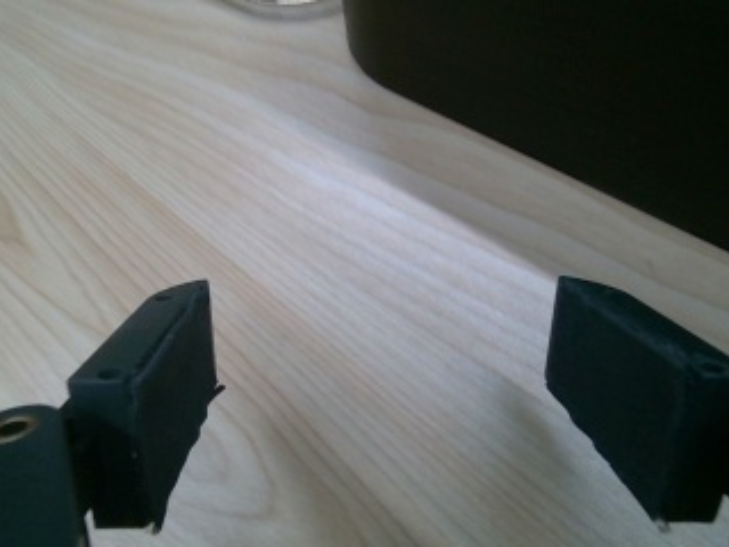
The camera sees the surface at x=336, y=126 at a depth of 0.16m.
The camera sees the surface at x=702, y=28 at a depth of 0.10m.
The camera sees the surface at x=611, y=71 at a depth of 0.11m.
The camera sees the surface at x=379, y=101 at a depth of 0.17m.
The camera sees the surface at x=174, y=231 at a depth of 0.15m.
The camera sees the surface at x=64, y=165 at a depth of 0.17m.
